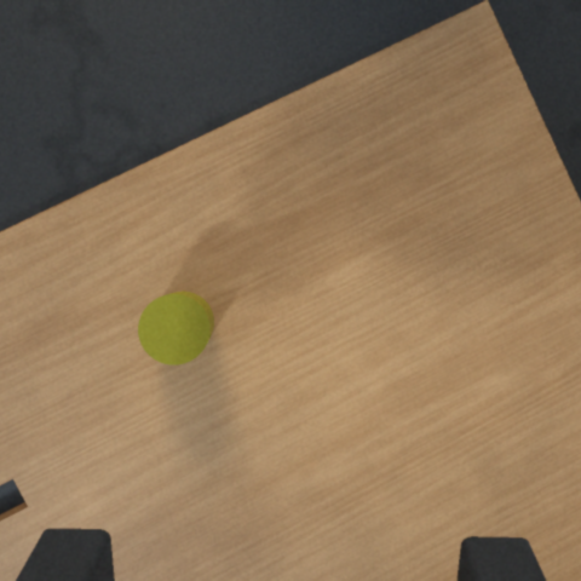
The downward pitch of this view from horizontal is 86 deg.
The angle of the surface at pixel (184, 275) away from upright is 90 deg.
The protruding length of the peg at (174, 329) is 0.025m.
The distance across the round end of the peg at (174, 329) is 0.017m.
